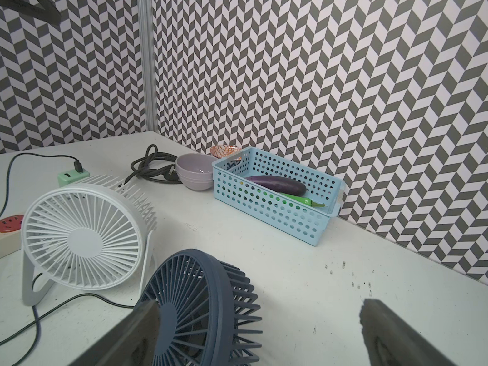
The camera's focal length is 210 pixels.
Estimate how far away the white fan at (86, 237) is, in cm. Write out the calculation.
Physical size: about 13.1 cm
Edges: (81, 180), (92, 290)
Size in pixels = sqrt((92 - 81)^2 + (290 - 180)^2) = 111 px
Depth = focal length * physical size / size in pixels = 210 * 13.1 / 111 = 24.8 cm
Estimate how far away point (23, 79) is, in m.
0.555
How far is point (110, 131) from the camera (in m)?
0.778
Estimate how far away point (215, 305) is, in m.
0.167
